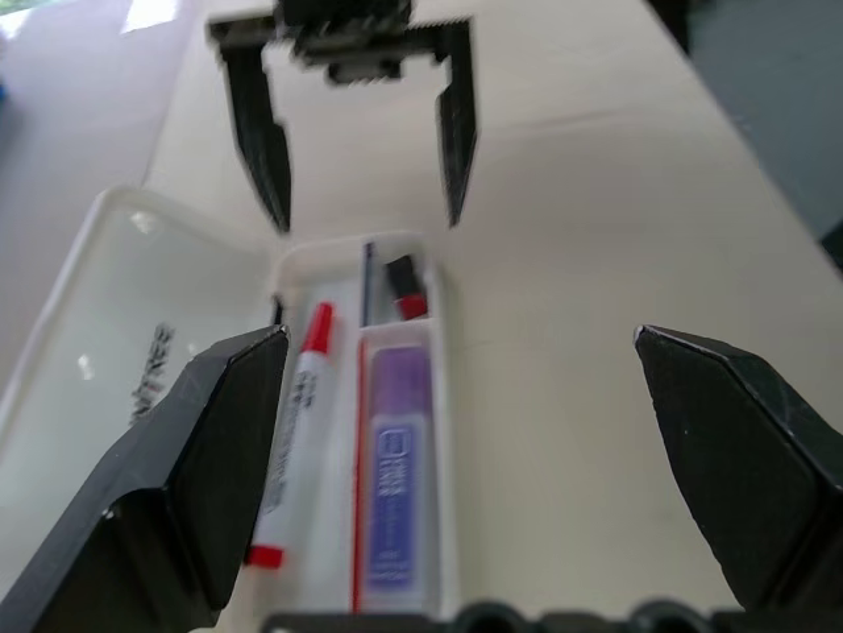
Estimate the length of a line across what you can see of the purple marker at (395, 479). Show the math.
Real size ≈ 2.8 cm
Opposite edges: (368, 478), (434, 481)
Apparent size = √((434 - 368)² + (481 - 478)²) = 66 px
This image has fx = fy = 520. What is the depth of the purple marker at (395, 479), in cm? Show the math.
Depth = focal length · real size / apparent size = 520 · 2.8 / 66 = 22.1 cm
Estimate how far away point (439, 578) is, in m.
0.201
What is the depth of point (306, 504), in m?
0.225
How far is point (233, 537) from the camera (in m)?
0.074
